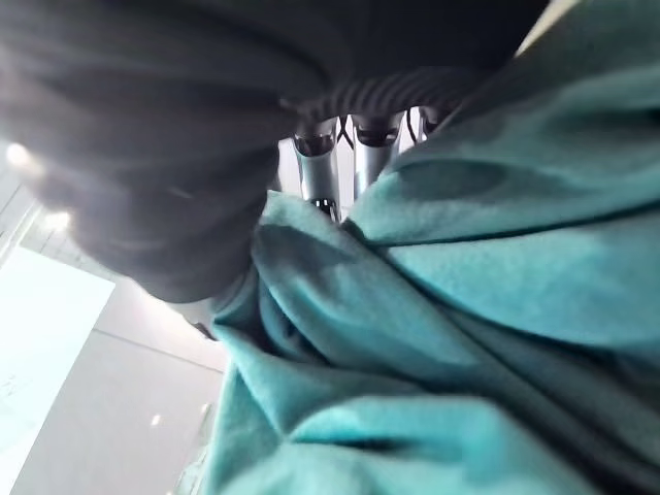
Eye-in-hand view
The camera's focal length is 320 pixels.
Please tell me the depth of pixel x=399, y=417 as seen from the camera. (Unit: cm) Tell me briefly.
From the viewpoint of this photo, pixel x=399, y=417 is 7.8 centimetres away.
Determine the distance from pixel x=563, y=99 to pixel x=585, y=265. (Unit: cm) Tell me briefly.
The distance of pixel x=563, y=99 from pixel x=585, y=265 is about 3.8 centimetres.
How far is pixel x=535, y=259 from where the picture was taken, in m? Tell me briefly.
Pixel x=535, y=259 sits 0.077 metres from the camera.
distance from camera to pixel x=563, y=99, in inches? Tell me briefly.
Measured from the camera, pixel x=563, y=99 is 2.9 inches away.
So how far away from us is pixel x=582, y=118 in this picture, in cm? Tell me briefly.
Pixel x=582, y=118 is at a depth of 7.5 centimetres.
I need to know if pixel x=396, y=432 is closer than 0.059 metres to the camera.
no
